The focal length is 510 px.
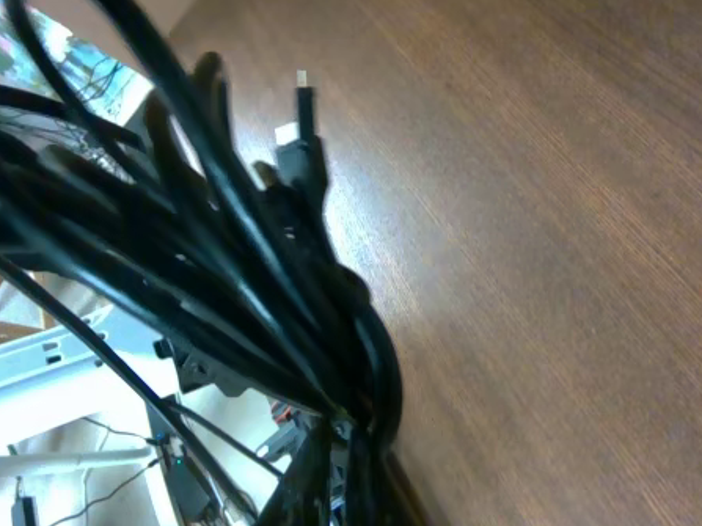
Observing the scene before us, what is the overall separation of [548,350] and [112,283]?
343 millimetres

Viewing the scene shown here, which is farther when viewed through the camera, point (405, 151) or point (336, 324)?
point (405, 151)

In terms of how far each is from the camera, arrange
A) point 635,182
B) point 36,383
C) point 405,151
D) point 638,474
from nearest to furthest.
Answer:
1. point 36,383
2. point 638,474
3. point 635,182
4. point 405,151

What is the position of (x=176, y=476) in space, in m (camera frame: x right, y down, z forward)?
(-0.548, 0.672, 1.577)

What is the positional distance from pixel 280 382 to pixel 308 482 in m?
0.034

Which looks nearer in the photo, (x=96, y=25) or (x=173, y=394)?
(x=173, y=394)

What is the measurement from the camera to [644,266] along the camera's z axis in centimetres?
35.5

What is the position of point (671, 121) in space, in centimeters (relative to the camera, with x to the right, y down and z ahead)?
(23.0, -10.1, 36.8)

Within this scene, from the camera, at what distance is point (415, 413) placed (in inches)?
16.43

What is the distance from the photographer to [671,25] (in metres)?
0.383

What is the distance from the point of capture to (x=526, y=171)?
0.416 metres

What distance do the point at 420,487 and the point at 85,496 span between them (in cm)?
184.0

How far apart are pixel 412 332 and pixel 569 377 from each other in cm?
12.8

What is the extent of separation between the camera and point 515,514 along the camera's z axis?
36.0cm

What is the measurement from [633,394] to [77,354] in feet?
1.198

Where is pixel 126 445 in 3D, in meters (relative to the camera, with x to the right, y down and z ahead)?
(-0.772, 0.627, 1.723)

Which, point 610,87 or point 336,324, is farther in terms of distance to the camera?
point 610,87

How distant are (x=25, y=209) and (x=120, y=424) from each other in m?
1.925

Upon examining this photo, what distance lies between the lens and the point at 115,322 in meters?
0.332

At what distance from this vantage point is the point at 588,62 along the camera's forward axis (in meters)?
0.411

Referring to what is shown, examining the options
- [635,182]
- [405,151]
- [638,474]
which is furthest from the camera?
[405,151]

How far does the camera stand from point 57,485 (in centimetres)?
188.9

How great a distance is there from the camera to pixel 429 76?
0.490 m
